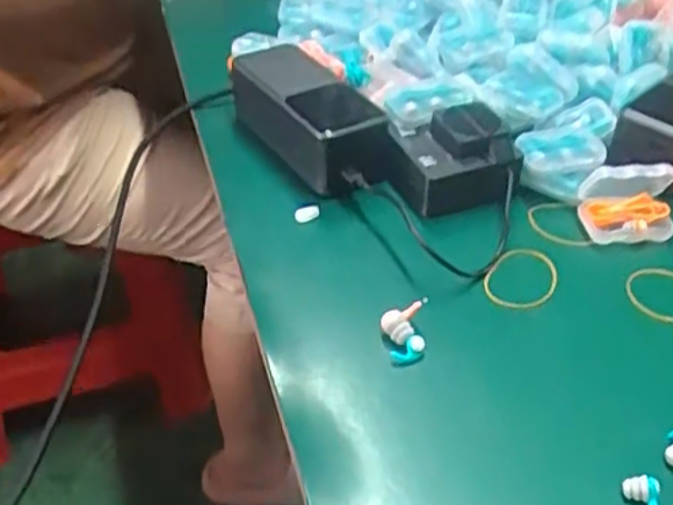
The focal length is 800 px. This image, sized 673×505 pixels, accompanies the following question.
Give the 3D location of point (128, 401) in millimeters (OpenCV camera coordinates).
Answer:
(-312, 223, 1213)

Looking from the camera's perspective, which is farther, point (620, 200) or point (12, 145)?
point (12, 145)

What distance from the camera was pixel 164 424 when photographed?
123.5 cm

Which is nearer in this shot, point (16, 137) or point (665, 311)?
point (665, 311)

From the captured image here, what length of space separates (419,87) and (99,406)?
0.885 meters

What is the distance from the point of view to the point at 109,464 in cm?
122.6

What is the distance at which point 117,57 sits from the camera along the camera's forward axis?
910 mm

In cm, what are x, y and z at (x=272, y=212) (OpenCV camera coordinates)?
(-3.9, -2.5, 49.1)

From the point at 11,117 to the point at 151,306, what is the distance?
0.314 m

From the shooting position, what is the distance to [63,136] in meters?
0.799

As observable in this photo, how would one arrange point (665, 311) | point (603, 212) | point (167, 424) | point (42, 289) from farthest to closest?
point (42, 289)
point (167, 424)
point (603, 212)
point (665, 311)

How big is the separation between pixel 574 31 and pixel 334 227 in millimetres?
247

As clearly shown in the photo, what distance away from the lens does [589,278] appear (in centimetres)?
45.1

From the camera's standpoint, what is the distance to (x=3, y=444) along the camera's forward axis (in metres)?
1.199

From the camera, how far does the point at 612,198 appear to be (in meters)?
0.487

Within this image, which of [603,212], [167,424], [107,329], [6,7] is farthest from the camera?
[167,424]

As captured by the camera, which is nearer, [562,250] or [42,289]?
[562,250]

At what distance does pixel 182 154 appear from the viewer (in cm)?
73.3

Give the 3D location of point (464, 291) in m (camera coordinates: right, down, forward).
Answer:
(0.072, 0.022, 0.447)

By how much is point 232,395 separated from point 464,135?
0.639 metres

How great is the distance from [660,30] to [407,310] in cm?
31.2

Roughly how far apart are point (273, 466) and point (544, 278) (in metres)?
0.724

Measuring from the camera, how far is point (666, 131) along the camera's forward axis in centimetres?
50.1
